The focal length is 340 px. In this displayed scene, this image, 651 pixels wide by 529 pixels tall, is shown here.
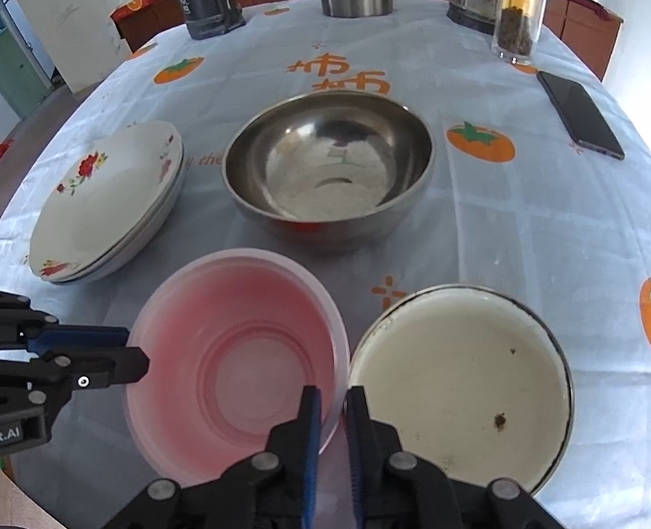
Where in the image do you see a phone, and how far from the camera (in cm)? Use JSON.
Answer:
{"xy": [580, 113], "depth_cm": 28.3}

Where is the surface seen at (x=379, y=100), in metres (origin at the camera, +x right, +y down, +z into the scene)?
(0.037, -0.117, 0.214)

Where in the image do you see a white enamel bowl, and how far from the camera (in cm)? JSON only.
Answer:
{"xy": [459, 382], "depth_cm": 16.8}

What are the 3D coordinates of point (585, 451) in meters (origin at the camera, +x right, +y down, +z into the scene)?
(0.158, 0.105, 0.132)

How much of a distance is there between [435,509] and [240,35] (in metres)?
0.68

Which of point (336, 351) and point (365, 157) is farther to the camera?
point (365, 157)

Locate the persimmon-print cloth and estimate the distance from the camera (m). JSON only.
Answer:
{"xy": [530, 244], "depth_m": 0.208}

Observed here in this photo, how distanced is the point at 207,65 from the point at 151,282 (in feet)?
1.29

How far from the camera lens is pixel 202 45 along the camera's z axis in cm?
51.6

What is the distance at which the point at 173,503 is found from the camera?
0.181 feet

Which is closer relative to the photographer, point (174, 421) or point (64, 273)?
point (174, 421)

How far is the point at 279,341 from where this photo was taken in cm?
18.7

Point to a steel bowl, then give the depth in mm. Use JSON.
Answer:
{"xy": [329, 169], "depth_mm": 243}

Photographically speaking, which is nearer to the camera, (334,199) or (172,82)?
(334,199)

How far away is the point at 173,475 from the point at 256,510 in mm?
85

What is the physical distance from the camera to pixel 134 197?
264 mm

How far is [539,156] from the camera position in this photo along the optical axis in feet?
0.83

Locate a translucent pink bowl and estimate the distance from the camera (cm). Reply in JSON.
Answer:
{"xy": [236, 365], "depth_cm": 18.5}

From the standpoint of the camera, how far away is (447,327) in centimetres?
15.8

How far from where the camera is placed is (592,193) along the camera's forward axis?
0.23 metres

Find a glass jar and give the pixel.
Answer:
(520, 15)

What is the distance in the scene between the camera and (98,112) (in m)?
0.46

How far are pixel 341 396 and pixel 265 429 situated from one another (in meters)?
0.07
